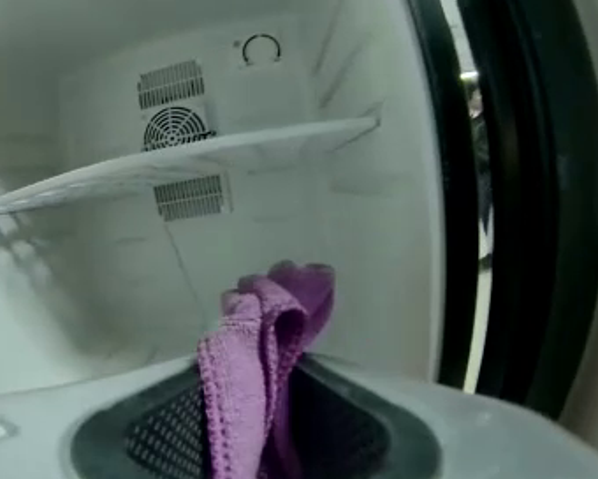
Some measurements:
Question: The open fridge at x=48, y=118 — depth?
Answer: Close to 0.237 metres.

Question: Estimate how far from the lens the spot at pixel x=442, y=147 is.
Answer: 0.096 metres.

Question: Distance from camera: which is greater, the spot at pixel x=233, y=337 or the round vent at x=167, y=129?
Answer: The round vent at x=167, y=129 is deeper.

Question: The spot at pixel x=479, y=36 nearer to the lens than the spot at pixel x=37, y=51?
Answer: yes

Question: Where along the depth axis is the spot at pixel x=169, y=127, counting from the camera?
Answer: The depth is 0.275 metres.

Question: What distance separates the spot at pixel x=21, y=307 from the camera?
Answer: 0.192 metres from the camera.

